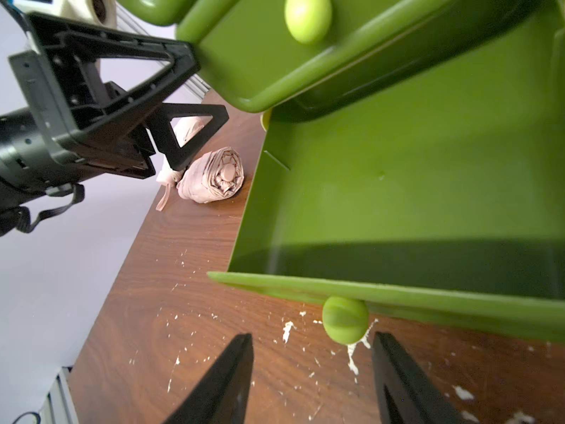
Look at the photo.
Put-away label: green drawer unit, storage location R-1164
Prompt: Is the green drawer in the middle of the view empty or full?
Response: The green drawer looks empty.

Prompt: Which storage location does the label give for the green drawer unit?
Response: The label gives storage location R-1164.

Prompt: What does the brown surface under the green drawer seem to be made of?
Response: It seems to be made of wood, or something with a wood-like finish.

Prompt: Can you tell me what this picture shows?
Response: A green drawer unit with round knobs sits on a worn brown wooden surface, with a black robot gripper at the left, a rolled pale pink cloth-like item behind, and dark gripper fingers at the bottom edge.

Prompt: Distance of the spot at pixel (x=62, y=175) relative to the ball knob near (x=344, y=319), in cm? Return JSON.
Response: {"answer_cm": 23}

